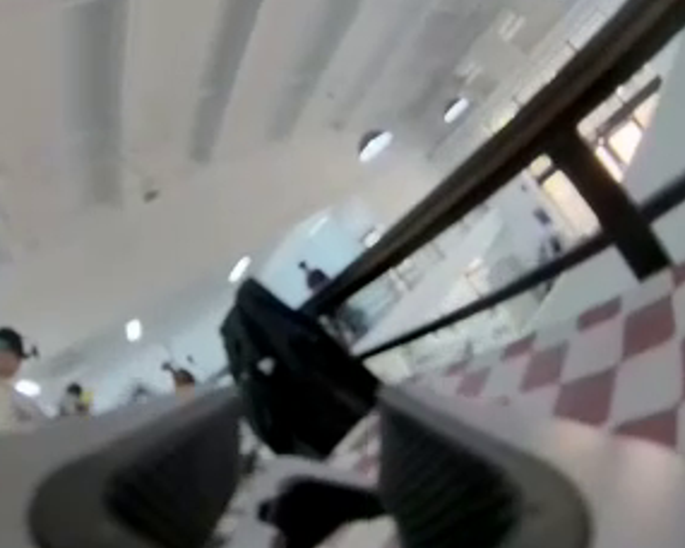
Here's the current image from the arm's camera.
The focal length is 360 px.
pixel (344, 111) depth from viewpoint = 6.09m
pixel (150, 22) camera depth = 2.42m
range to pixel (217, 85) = 3.78m
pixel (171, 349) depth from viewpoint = 5.48m
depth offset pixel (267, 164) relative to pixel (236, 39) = 2.21m
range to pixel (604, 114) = 5.73m
